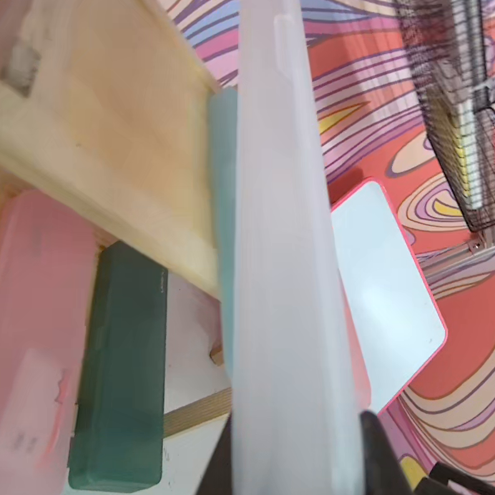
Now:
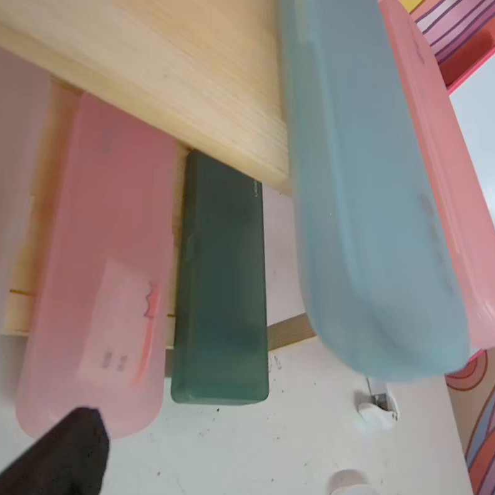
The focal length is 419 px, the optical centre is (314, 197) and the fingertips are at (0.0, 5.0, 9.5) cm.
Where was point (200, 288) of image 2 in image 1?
[106, 376]
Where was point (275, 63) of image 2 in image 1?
[208, 206]
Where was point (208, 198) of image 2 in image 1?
[119, 293]
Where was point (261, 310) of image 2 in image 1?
[160, 399]
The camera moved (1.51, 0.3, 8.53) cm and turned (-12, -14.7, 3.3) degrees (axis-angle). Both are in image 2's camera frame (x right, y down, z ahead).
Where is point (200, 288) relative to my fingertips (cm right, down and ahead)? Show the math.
Match in image 1: (106, 376)
Lens distortion: small
With the camera's turn undone = (106, 376) rotated by (12, 14.7, -3.3) degrees = (242, 276)
Shift in x = 242 - 200 = 42 px
Pixels from centre = 242 - 314 = -72 px
Depth = (focal length * move right - pixels from centre * move ahead) / shift = (419 * 1.51 - (-72) * 8.53) / 42 = (632.69 - (-614.16)) / 42 = 1246.85 / 42 = 29.7 cm
Right of the camera: about -8.1 cm
Down from the camera: about 6.1 cm
From the fingertips = (right, down, depth) - fingertips = (-8.1, 6.1, 29.7) - (0.0, 5.0, 9.5) = (-8.1, 1.1, 20.2) cm
Would closing now pinch that exact spot? no
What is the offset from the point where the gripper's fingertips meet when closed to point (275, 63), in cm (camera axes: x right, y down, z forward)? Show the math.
Match in image 1: (208, 206)
Lens distortion: small, but non-square pixels can throw off triangulation
Depth by eye: about 15.5 cm
Right of the camera: about -1.5 cm
Down from the camera: about -4.6 cm
From the fingertips = (right, down, depth) - fingertips = (-1.5, -4.6, 15.5) - (0.0, 5.0, 9.5) = (-1.5, -9.6, 6.0) cm
Would closing now pinch that exact spot? no
